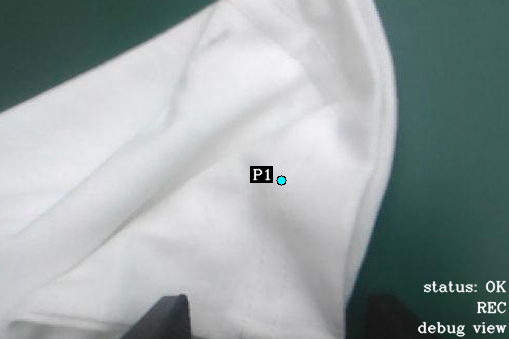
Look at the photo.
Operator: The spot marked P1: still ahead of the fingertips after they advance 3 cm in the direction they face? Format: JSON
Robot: {"result": false}
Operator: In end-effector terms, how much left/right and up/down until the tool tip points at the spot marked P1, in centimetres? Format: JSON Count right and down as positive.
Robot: {"right_cm": 0.2, "down_cm": -3.2}
